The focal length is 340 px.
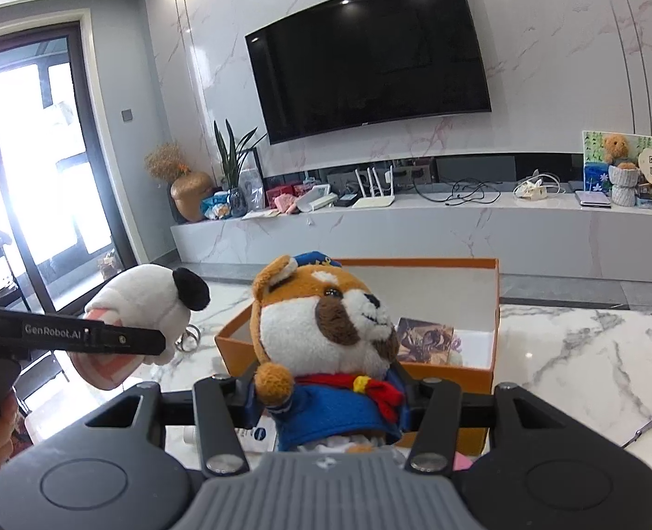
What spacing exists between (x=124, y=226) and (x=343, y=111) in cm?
194.2

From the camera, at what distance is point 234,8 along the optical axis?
1730mm

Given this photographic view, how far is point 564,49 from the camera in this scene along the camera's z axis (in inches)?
40.05

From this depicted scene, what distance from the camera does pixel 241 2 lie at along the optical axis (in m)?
1.690

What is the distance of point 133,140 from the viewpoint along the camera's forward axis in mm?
2318

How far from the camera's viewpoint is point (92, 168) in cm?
221.8

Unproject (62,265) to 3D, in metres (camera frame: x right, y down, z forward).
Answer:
(-2.092, -0.032, 2.203)

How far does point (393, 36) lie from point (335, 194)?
0.875m

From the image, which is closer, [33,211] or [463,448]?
[463,448]

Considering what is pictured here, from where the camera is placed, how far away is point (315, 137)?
1.828 metres

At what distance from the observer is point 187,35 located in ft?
6.585

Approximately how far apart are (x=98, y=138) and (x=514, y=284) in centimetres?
291.9

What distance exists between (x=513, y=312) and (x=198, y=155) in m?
2.424

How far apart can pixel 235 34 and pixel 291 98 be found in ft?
2.305

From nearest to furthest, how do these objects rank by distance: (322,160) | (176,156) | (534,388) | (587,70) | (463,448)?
1. (463,448)
2. (534,388)
3. (587,70)
4. (322,160)
5. (176,156)

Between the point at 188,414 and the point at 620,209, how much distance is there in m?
1.539

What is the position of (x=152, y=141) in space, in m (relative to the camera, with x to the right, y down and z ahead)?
(-1.384, -1.006, 2.428)

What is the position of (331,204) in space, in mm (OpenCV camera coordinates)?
(26, -310, 1785)

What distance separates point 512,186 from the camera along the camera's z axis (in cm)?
144.5

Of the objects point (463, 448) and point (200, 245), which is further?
point (200, 245)

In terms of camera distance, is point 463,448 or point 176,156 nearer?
point 463,448

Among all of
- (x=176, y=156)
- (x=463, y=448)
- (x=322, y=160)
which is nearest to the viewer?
(x=463, y=448)

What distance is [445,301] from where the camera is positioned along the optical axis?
0.455 m
